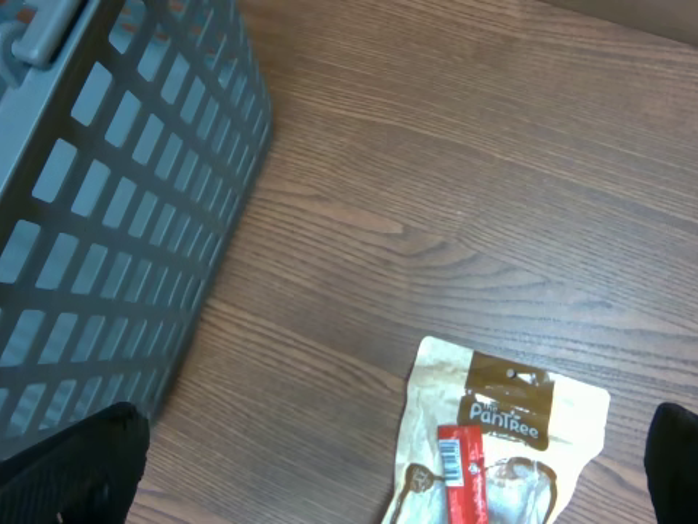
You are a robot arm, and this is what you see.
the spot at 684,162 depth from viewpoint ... 388 millimetres
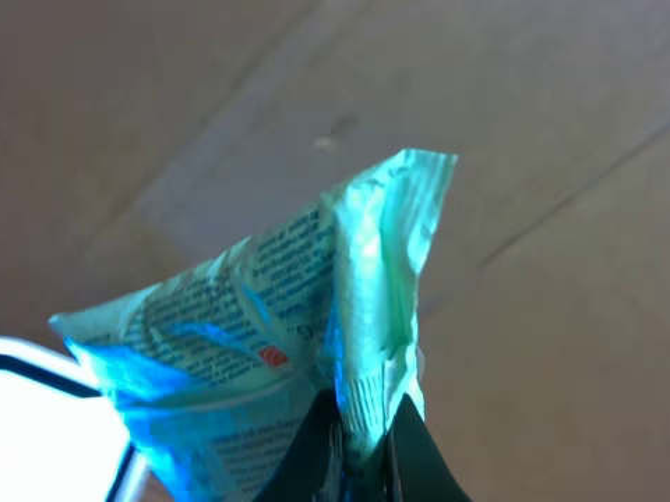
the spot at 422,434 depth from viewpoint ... 71 millimetres
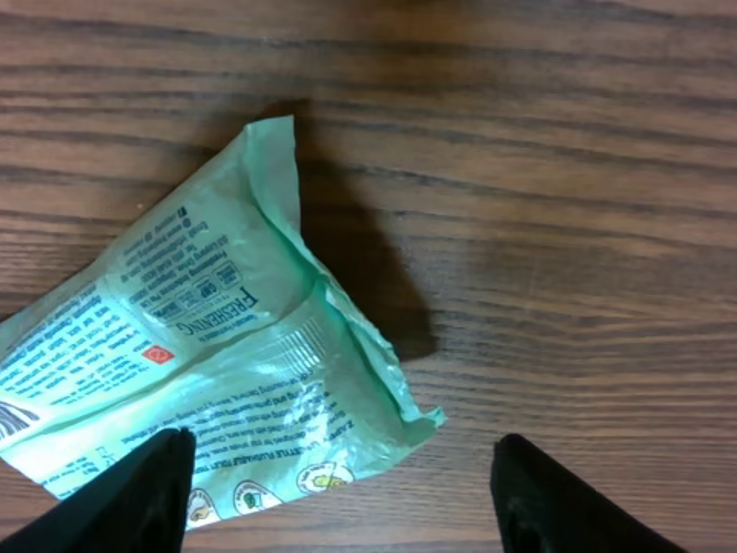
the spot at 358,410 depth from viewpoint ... 113 millimetres
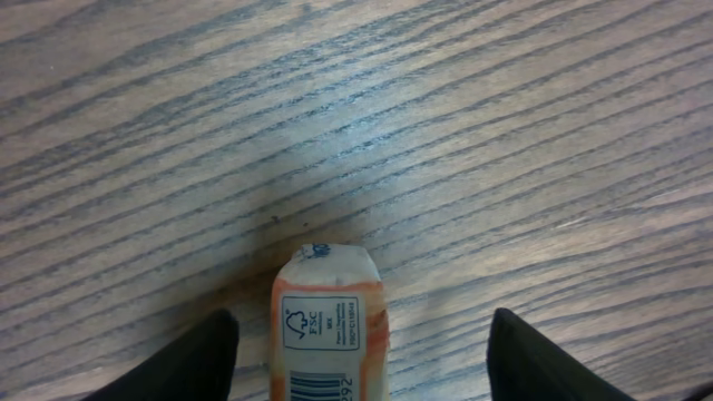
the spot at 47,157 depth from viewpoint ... 117 millimetres
